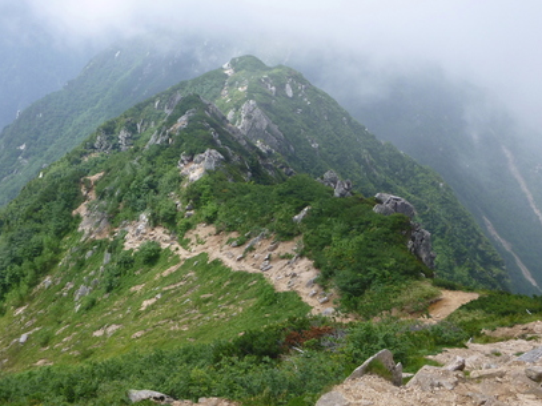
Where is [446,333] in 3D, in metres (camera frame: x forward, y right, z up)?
(18.55, 8.13, -6.08)

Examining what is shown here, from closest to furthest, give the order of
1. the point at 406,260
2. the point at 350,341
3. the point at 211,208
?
1. the point at 350,341
2. the point at 406,260
3. the point at 211,208

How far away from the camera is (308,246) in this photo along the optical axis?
3251 cm

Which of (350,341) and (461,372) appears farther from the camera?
(350,341)

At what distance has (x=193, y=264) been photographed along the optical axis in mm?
37431

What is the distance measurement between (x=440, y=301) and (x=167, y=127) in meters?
62.1

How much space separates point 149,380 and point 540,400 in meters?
13.0

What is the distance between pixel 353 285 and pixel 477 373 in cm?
1386

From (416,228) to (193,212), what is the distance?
24259 mm

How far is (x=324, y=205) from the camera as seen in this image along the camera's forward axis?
3728 centimetres

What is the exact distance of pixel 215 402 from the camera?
12.9 m

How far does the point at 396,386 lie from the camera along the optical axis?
39.3ft

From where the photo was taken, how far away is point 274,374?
14037 millimetres

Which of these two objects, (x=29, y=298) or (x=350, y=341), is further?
(x=29, y=298)

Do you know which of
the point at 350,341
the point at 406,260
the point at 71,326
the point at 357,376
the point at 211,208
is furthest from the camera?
the point at 211,208

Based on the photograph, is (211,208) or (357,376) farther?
(211,208)

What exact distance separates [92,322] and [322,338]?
1019 inches

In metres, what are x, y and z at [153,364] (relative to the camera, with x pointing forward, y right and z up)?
(18.94, -5.71, -7.86)

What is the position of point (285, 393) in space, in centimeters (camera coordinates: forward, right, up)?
(1303, 47, -633)

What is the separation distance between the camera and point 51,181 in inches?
2885

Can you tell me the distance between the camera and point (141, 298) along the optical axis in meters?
35.5

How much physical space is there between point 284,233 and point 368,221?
7.45 metres

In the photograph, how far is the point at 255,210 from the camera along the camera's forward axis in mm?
41394
